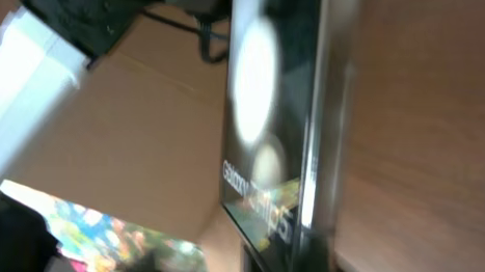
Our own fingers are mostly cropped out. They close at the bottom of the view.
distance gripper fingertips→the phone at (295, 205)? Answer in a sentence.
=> Distance from the claw tips to the phone at (295, 205) is estimated at 3.3cm.
